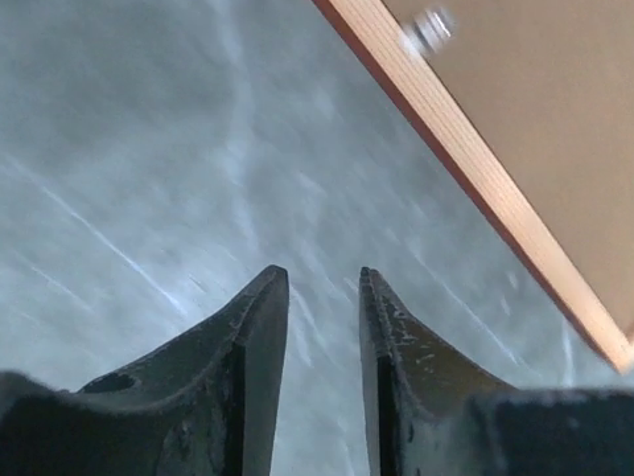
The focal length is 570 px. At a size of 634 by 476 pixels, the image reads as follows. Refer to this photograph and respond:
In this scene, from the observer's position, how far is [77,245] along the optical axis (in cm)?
20.3

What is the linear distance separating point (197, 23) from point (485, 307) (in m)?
0.179

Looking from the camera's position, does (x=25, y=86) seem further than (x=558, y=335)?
No

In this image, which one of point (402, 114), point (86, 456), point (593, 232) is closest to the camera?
point (86, 456)

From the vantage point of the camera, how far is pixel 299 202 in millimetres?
222

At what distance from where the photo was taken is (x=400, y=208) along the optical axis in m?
0.237

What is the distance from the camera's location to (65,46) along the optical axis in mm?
180

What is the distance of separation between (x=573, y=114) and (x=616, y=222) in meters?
0.062

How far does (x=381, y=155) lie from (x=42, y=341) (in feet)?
0.471

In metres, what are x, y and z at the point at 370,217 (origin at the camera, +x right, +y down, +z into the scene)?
(0.022, -0.009, 0.235)

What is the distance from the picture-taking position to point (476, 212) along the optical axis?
0.820ft

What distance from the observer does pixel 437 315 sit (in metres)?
0.264

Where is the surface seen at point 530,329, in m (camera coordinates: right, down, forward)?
(0.108, 0.046, 0.285)

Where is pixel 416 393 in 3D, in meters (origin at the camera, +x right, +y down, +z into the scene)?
(0.013, 0.019, 0.072)

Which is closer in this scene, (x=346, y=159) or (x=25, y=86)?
(x=25, y=86)

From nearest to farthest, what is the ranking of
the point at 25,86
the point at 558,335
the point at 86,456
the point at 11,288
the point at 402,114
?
the point at 86,456, the point at 25,86, the point at 11,288, the point at 402,114, the point at 558,335

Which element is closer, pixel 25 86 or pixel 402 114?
pixel 25 86

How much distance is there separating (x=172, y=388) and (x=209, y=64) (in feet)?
0.471

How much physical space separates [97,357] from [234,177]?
0.280 feet

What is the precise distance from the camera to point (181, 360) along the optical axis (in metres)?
0.088

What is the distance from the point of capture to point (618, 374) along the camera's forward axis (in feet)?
1.031

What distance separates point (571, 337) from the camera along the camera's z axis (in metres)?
0.297

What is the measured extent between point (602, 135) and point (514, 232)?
0.189 feet
